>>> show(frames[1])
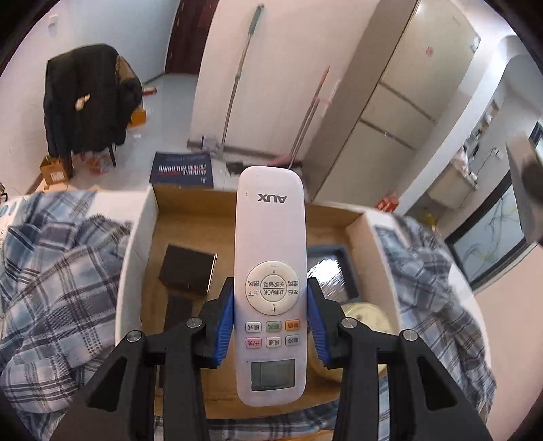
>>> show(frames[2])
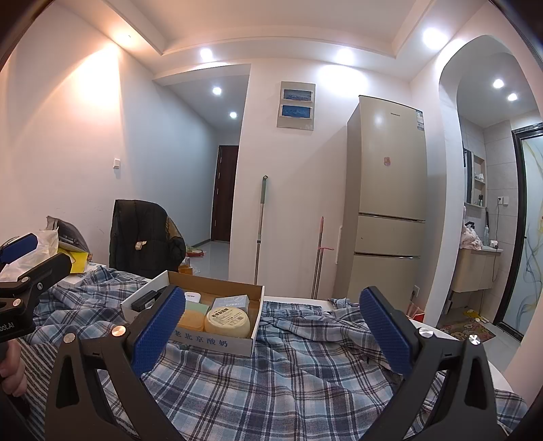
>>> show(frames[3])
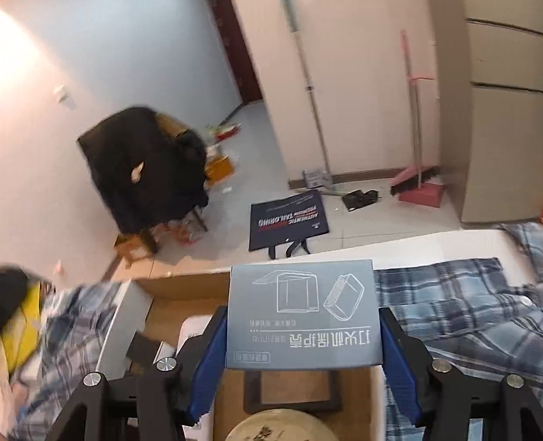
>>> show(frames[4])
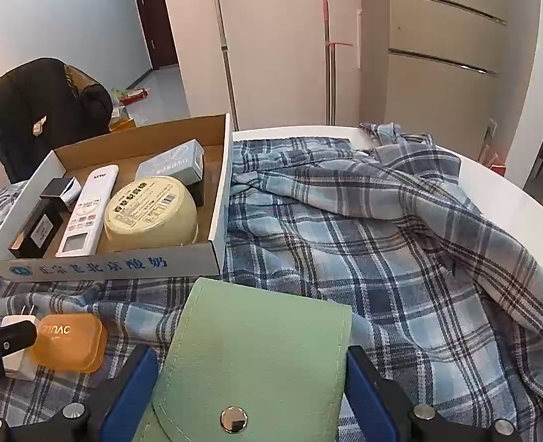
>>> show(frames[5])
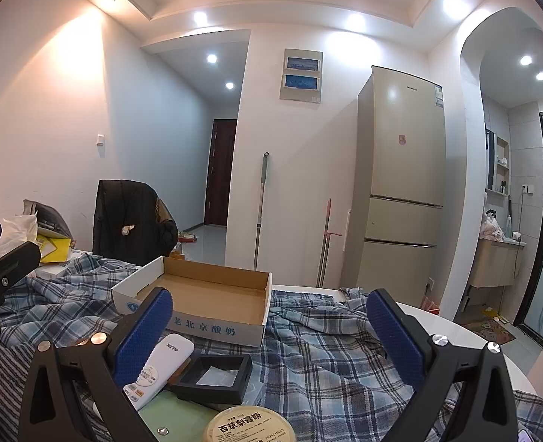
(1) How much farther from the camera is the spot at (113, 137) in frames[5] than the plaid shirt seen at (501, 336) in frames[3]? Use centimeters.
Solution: 164.3 centimeters
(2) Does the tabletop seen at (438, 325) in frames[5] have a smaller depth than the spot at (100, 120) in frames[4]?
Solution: yes
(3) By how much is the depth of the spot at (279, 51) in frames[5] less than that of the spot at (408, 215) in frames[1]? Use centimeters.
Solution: 38.4 centimeters
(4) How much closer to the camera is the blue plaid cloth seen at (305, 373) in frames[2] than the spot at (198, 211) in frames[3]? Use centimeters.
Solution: 148.9 centimeters
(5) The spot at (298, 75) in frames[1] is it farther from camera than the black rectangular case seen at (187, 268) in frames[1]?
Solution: yes
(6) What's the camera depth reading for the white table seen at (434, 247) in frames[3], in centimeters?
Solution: 23.6 centimeters
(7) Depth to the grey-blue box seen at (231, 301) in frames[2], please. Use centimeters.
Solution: 36.9 centimeters
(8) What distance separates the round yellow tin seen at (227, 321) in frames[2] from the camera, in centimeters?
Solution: 28.7 centimeters
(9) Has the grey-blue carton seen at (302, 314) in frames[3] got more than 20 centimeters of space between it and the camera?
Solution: no
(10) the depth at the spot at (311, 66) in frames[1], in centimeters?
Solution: 104.9 centimeters
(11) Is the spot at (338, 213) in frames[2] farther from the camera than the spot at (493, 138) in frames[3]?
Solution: yes
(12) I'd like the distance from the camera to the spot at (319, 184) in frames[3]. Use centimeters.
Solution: 163.0 centimeters
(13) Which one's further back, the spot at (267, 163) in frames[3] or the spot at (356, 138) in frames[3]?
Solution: the spot at (267, 163) in frames[3]
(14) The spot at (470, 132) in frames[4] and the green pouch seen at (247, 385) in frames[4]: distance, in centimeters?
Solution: 145.5 centimeters
